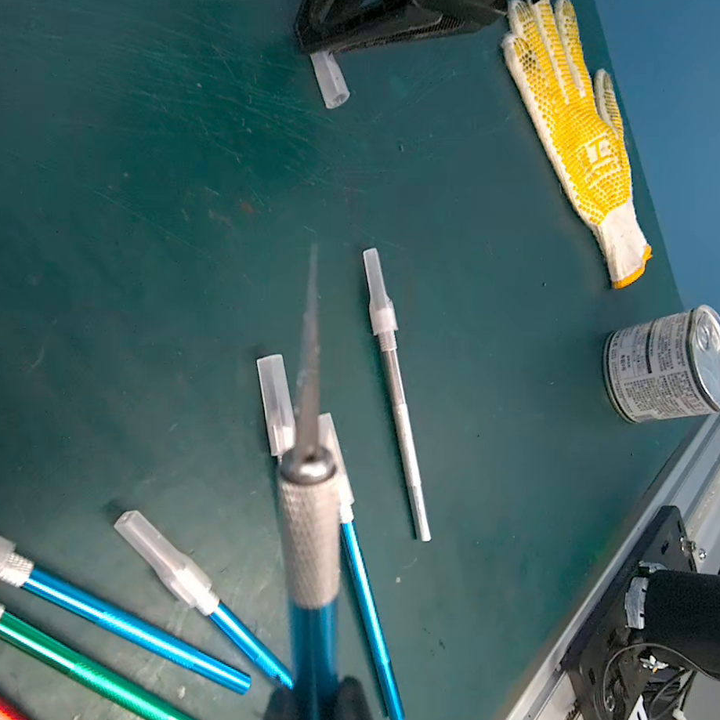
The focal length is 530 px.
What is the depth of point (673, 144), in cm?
48.5
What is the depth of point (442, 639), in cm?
27.3
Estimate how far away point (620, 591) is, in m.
0.36
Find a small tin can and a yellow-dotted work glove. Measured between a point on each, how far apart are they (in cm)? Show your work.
Small tin can: pixel (667, 360), depth ≈ 37.4 cm
Yellow-dotted work glove: pixel (573, 105), depth ≈ 40.0 cm
Offset in the image plane ≈ 19.0 cm
Depth offset = 40.0 − 37.4 = 2.6 cm
Total distance = √(offset in the image plane² + depth offset²) = √(19.0² + 2.6²) = 19.2 cm
